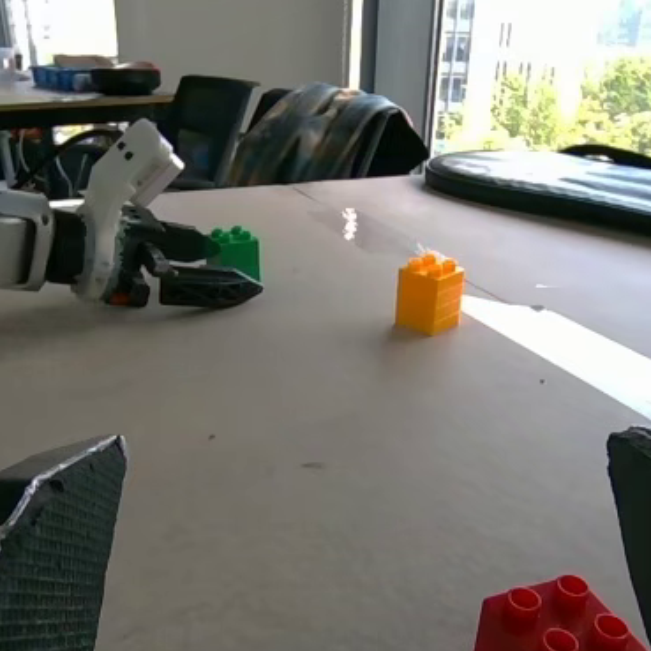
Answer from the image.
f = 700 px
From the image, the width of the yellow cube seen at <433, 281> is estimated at 4 cm.
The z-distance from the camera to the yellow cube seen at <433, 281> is 43 cm.
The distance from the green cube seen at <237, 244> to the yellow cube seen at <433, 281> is 14 cm.
